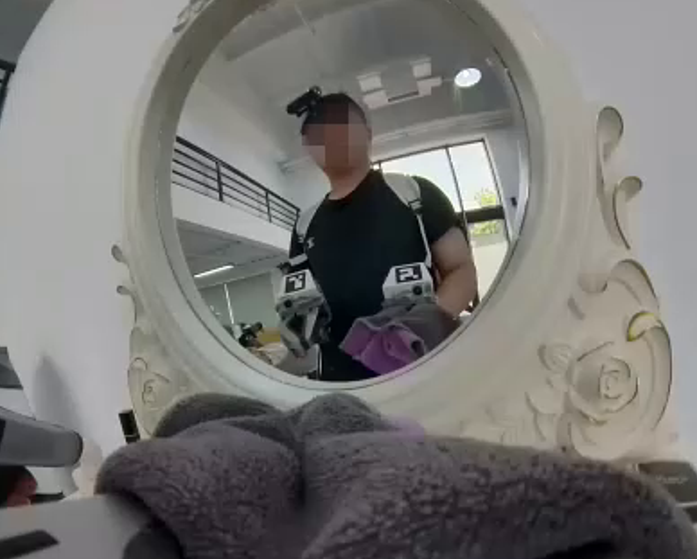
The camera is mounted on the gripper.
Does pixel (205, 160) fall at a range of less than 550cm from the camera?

yep

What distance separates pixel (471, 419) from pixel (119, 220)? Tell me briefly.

Roughly 50.0cm in a straight line.

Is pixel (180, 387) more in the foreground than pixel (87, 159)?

yep

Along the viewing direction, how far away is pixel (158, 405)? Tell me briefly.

27.7cm.

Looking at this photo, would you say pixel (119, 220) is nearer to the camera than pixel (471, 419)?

nope

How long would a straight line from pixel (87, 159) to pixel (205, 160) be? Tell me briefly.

Looks like 405.1cm.

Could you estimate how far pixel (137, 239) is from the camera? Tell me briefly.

Looks like 30.1cm.

